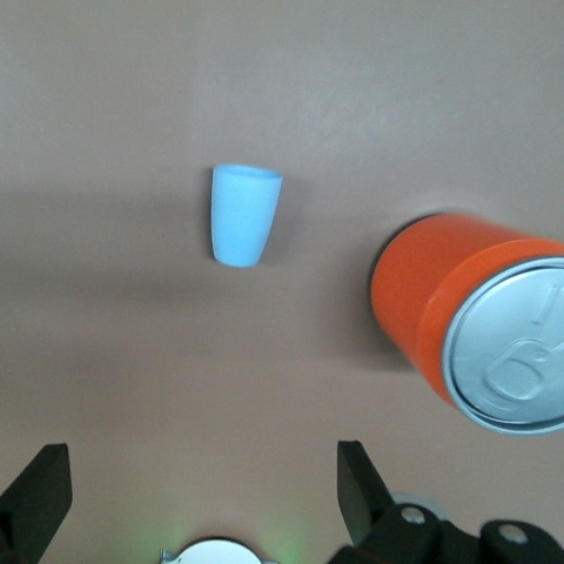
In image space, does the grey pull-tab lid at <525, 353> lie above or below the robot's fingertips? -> above
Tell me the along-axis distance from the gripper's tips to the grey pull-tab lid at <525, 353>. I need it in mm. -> 213
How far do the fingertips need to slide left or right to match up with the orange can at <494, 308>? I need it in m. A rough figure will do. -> right: 0.23
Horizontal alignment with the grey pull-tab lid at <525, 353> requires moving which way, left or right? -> right
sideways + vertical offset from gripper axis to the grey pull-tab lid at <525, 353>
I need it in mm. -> right: 259 / down: 24
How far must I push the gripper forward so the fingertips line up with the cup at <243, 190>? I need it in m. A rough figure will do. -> 0.33
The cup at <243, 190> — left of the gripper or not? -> nope
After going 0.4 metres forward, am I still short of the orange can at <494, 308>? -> nope
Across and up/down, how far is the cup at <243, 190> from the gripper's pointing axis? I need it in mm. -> right: 24 / up: 120
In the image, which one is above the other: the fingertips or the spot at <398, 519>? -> the fingertips
